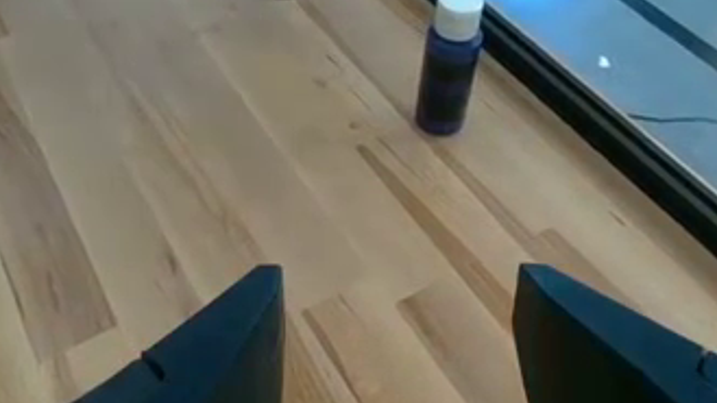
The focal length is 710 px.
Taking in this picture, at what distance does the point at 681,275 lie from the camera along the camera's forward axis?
0.414m

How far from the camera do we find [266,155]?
18.02 inches

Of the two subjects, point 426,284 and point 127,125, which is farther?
point 127,125

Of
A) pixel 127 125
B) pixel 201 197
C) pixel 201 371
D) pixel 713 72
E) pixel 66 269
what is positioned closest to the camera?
pixel 201 371

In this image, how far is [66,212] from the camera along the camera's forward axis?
420mm

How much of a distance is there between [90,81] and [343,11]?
20.1 centimetres

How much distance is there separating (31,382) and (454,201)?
0.257 m

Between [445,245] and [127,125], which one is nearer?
[445,245]

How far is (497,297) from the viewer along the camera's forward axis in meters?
0.400

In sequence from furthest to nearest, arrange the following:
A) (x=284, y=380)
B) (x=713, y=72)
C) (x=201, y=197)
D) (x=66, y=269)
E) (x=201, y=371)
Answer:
(x=713, y=72) → (x=201, y=197) → (x=66, y=269) → (x=284, y=380) → (x=201, y=371)

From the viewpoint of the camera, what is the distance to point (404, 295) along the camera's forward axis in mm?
398

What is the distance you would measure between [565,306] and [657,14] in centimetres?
217.9

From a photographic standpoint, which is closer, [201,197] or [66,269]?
[66,269]

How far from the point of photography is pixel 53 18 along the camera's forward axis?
1.762 feet

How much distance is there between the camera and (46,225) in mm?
414

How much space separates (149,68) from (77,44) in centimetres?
6.4

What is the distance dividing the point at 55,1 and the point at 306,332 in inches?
14.12

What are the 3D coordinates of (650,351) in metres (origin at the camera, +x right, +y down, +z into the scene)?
(0.030, 0.016, 0.075)

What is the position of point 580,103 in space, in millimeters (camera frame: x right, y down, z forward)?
(153, -68, 486)

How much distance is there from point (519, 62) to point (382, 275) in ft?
0.686

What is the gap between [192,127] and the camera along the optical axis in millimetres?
470

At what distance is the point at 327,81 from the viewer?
0.506 metres

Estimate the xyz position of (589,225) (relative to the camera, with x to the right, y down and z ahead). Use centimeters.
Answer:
(14.1, 1.4, 43.4)
